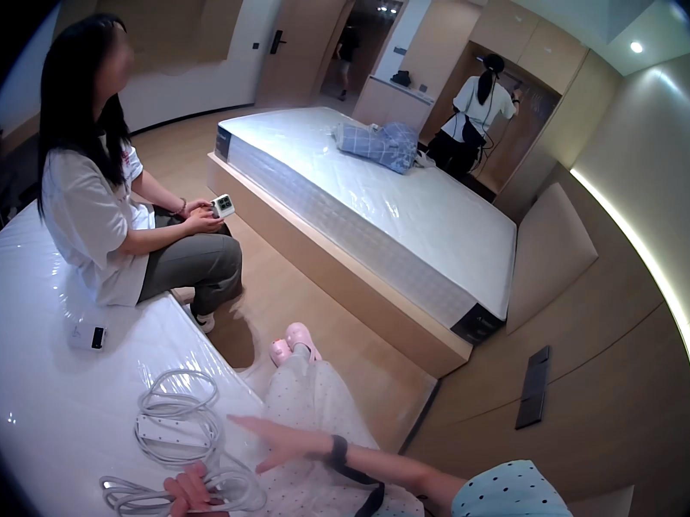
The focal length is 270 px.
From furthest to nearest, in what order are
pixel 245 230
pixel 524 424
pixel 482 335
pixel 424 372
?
pixel 245 230 > pixel 424 372 > pixel 482 335 > pixel 524 424

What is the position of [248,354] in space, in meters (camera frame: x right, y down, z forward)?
(-0.436, 0.423, 1.070)

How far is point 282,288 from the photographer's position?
134.4cm

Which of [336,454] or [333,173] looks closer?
[336,454]

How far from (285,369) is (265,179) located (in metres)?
1.11

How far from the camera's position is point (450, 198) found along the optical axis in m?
1.49

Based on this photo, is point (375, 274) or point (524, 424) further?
point (375, 274)

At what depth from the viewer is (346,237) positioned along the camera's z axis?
4.053 feet

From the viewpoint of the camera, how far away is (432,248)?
3.633ft

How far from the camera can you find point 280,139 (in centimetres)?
142.8

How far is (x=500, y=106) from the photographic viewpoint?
5.239ft

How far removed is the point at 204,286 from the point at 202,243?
150mm

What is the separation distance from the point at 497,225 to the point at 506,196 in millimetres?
613

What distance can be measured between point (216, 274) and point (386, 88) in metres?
2.46

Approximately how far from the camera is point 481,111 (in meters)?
1.58

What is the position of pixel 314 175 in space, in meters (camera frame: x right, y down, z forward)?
(-0.154, -0.407, 1.247)

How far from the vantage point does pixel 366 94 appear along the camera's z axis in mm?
2384

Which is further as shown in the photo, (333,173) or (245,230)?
(245,230)

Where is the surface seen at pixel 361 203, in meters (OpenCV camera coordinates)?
(0.071, -0.249, 1.179)

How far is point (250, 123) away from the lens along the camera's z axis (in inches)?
58.39

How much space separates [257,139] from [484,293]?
4.763ft

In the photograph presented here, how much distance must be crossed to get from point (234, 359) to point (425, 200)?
1238 mm

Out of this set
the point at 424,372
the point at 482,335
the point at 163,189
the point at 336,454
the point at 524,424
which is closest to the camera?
the point at 336,454
